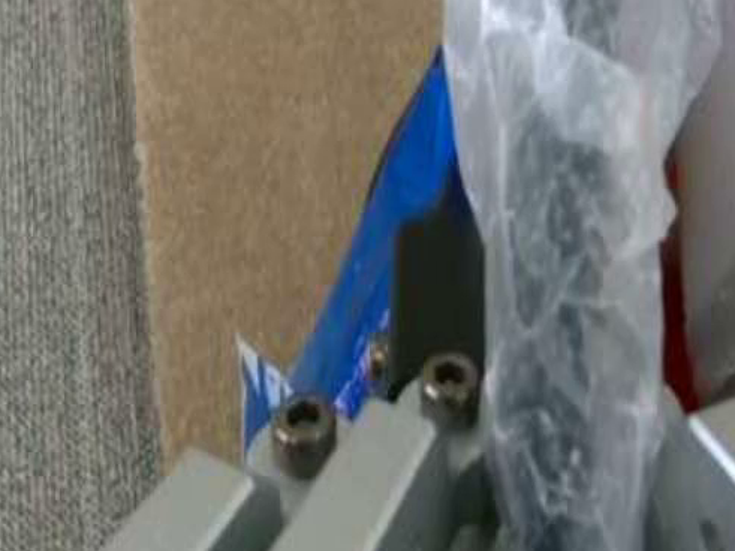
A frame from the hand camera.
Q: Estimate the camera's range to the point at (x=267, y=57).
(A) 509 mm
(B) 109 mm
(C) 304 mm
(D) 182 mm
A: A
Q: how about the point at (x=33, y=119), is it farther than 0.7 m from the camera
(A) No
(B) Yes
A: A
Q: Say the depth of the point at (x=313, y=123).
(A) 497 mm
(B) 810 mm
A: A
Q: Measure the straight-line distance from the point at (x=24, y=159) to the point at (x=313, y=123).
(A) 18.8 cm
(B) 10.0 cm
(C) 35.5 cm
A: A
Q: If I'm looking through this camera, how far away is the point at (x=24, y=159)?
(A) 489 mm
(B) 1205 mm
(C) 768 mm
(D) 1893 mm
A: A
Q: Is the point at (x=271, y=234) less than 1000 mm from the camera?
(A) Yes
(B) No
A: A
